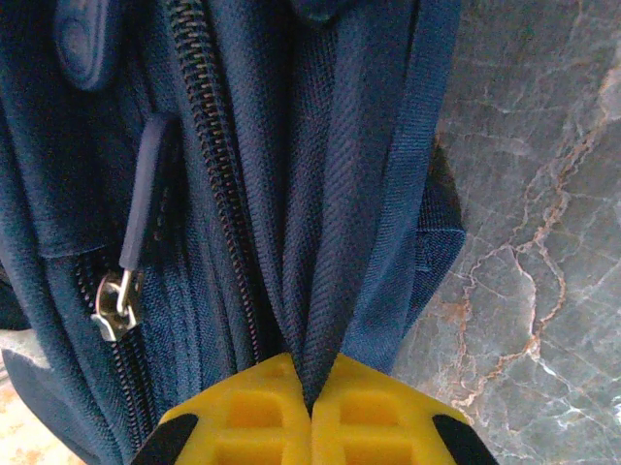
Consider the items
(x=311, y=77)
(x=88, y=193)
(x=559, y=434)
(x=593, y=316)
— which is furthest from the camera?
(x=559, y=434)

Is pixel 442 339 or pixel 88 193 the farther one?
pixel 442 339

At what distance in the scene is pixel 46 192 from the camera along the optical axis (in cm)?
8.0

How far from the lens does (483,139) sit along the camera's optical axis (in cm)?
11.2

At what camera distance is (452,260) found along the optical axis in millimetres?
130

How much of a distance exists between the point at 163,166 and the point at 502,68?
0.091 meters

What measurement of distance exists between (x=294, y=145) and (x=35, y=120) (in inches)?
2.13

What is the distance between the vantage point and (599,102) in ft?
0.294

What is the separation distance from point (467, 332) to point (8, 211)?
142 millimetres

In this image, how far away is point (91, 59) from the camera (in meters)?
0.075

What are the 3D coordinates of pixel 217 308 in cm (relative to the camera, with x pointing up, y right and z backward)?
(-1.9, -2.3, -9.1)

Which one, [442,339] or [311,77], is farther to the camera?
[442,339]

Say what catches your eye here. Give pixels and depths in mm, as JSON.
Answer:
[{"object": "zip track", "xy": [218, 195], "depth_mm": 78}]

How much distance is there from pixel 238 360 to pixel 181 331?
0.018 metres

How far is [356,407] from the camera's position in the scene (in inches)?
2.81

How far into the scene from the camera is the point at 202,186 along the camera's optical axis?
0.080 m

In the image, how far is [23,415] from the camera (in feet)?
2.476

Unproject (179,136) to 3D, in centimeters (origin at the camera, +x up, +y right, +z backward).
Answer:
(2.0, -2.9, -8.0)
